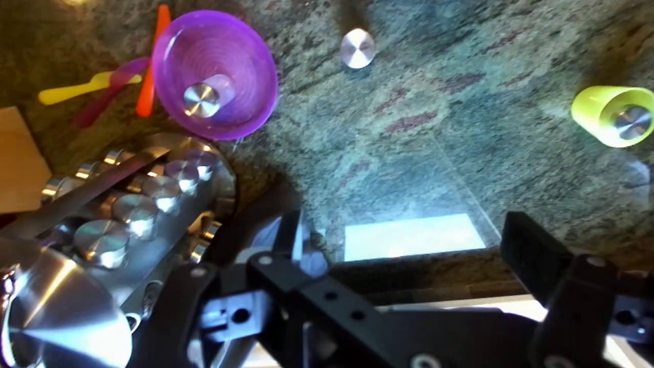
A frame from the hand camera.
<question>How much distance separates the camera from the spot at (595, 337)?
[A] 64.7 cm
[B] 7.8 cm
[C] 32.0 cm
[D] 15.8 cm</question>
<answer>[B]</answer>
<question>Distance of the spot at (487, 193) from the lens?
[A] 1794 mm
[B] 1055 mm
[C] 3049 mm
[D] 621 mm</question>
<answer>[D]</answer>
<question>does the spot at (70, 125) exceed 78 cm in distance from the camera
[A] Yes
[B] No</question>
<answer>[B]</answer>
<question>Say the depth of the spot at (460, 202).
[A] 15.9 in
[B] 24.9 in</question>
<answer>[B]</answer>
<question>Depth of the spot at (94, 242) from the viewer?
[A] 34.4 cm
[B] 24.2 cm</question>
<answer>[A]</answer>
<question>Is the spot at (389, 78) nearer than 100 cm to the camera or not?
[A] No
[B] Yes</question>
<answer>[B]</answer>
